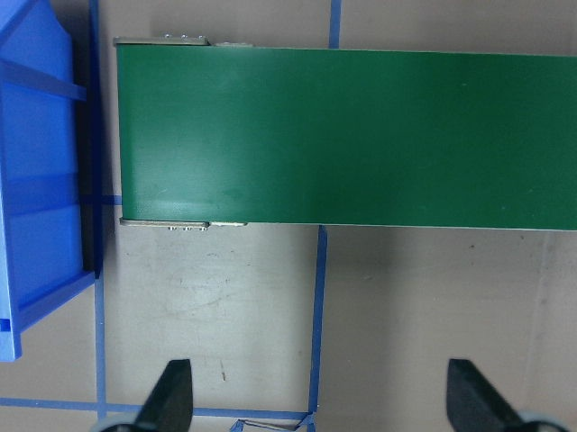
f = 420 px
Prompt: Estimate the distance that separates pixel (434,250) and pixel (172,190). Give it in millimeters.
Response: 280 mm

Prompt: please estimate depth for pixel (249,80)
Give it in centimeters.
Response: 36.7 cm

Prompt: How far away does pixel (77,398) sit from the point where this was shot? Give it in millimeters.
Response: 492 mm

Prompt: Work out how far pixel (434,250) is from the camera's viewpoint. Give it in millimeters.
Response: 459 mm

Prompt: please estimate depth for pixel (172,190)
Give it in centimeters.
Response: 38.2 cm

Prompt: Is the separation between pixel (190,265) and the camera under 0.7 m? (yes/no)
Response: yes

